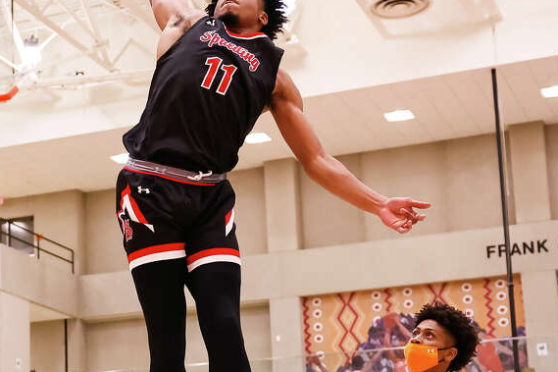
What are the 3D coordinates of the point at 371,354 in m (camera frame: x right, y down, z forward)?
(1.66, 3.05, 21.53)

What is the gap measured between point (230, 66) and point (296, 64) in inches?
784

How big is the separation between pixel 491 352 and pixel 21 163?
11813 mm

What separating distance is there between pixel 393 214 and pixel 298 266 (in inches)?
904

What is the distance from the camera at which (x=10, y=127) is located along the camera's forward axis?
84.4 feet

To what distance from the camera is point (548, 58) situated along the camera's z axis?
22225 millimetres

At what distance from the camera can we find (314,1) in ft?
77.9

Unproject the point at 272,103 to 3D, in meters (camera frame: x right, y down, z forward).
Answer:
(-0.02, -0.29, 4.17)

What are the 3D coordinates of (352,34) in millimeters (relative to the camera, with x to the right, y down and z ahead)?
(1435, -2957, 23562)

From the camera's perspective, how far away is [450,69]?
2261cm

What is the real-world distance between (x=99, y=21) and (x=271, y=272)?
681 centimetres

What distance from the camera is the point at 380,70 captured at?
23.1 m

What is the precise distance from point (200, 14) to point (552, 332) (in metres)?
21.7

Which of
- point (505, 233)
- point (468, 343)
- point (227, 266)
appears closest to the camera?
point (227, 266)

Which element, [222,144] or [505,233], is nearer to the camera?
[222,144]

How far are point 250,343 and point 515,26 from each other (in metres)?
9.78

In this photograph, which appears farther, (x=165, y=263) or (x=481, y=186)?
(x=481, y=186)

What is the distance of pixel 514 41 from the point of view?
22.5m

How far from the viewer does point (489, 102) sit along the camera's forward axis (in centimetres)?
2466

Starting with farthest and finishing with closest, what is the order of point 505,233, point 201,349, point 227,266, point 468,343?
point 201,349
point 505,233
point 468,343
point 227,266

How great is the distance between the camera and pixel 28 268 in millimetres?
26721

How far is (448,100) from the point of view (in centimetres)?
2433

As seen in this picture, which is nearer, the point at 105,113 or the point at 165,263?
the point at 165,263
